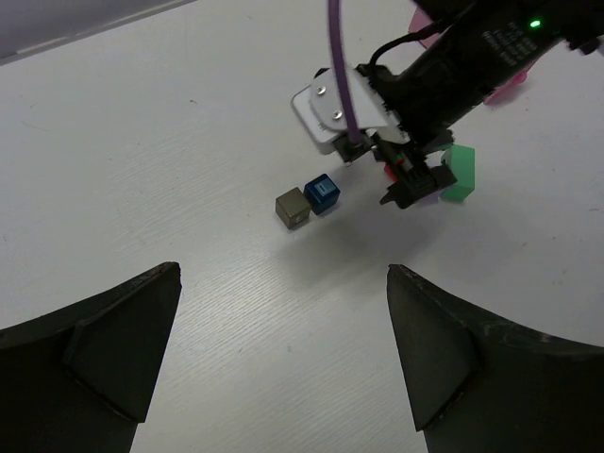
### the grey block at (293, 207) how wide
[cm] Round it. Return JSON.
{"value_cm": 3}

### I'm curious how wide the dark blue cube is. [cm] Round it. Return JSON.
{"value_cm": 3}

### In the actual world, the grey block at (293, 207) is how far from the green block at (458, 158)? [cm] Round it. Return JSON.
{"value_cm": 21}

